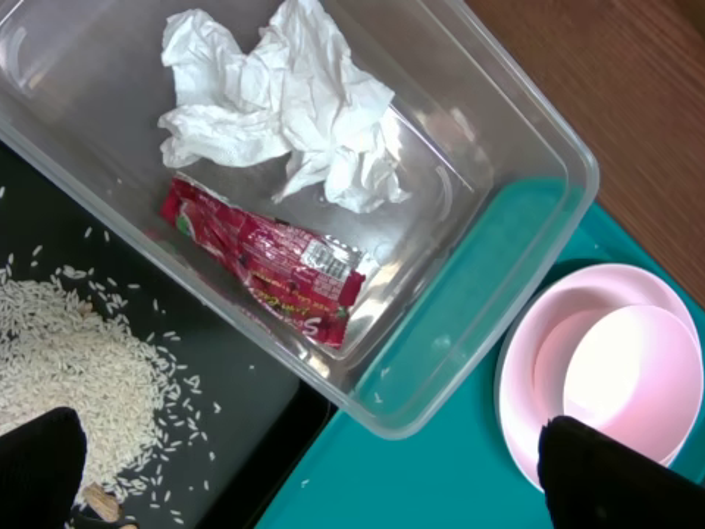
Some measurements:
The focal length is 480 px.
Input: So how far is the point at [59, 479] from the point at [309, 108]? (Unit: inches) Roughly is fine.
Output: around 9 in
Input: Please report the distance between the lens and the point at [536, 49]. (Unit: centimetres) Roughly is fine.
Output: around 37 cm
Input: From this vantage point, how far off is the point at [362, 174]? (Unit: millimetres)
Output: around 299 mm
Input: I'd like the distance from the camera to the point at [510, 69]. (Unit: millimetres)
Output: around 244 mm
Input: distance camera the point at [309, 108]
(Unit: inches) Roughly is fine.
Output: around 10 in
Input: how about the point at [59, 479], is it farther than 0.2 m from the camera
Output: no
